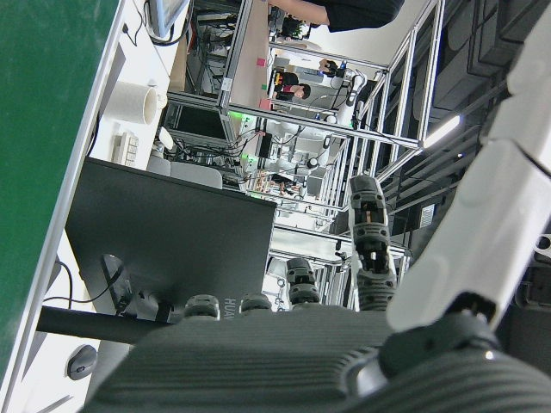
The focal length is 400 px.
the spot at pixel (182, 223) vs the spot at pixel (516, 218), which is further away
The spot at pixel (182, 223)
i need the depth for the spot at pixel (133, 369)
10.2 centimeters
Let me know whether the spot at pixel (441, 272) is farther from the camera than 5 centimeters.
Yes
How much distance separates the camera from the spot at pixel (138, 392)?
9.5 centimeters
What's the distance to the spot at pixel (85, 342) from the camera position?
101.8 centimeters
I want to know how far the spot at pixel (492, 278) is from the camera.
8.9 centimeters
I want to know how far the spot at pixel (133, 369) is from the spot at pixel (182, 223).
46.6 centimeters
